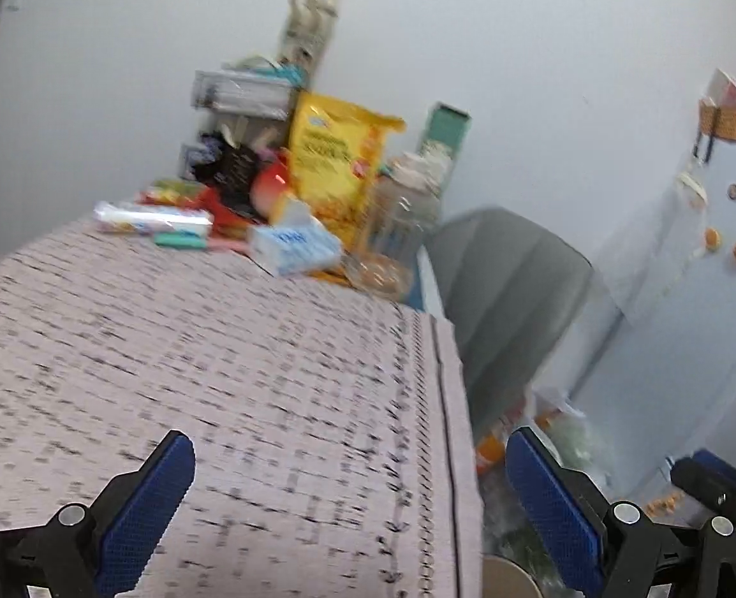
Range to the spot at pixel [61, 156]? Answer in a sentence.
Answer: The spot at pixel [61, 156] sits about 1.007 m away.
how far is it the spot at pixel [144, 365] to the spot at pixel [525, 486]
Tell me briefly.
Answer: Looks like 0.370 m.
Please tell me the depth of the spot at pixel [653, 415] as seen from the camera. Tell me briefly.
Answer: Depth: 0.859 m.
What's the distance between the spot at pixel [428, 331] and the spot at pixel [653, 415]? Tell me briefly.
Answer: Approximately 0.810 m.
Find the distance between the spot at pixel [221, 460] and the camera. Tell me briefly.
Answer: Somewhere near 0.289 m.
